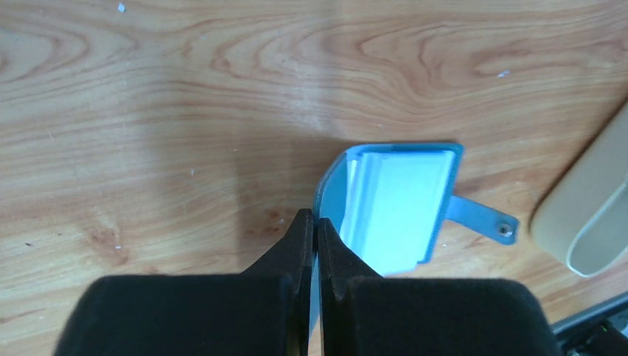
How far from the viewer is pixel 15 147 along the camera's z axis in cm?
13.8

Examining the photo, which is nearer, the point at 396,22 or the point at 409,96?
the point at 396,22

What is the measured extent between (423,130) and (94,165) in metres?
0.189

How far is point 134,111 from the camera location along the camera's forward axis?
0.148 m

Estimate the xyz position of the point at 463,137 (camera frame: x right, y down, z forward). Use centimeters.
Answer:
(10.3, -3.1, 22.8)

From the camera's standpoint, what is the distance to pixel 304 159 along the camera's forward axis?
0.624 ft

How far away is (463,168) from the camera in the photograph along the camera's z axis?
0.242 metres

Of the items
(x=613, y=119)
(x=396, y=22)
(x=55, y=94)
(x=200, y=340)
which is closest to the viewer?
(x=200, y=340)

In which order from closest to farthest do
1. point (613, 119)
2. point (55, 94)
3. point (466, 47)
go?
point (55, 94) → point (466, 47) → point (613, 119)

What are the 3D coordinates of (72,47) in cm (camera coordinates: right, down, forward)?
(-10.1, -5.5, 12.9)

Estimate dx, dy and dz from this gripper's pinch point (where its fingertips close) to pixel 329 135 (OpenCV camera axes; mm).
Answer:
(7, -45, 40)

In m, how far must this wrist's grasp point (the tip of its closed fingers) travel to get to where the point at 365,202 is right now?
0.069

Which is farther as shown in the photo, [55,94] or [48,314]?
[48,314]

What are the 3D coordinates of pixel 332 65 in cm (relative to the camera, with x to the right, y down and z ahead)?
(0.7, -6.2, 17.1)

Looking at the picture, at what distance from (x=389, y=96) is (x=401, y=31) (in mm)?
36

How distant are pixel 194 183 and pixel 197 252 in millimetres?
47

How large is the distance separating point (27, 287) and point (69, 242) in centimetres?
3.5

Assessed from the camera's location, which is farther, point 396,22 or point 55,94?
point 396,22

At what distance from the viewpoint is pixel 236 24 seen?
146mm

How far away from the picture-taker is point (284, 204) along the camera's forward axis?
200 millimetres

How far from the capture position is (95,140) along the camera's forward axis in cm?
14.7

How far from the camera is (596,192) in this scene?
0.259 metres

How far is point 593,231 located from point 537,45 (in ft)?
0.695

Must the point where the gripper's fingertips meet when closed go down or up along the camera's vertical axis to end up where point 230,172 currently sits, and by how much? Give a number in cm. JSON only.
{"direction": "up", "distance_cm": 2.3}

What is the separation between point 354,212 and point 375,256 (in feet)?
0.147

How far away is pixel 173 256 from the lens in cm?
18.9

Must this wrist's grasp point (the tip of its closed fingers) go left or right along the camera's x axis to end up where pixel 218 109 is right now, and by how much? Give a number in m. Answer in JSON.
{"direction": "left", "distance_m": 0.050}
